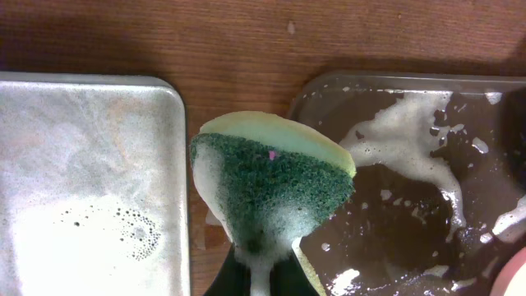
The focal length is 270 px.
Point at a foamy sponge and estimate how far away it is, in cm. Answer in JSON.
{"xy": [274, 172], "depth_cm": 7.4}
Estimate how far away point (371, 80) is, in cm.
22.8
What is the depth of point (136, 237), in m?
0.242
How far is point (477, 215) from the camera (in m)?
0.271
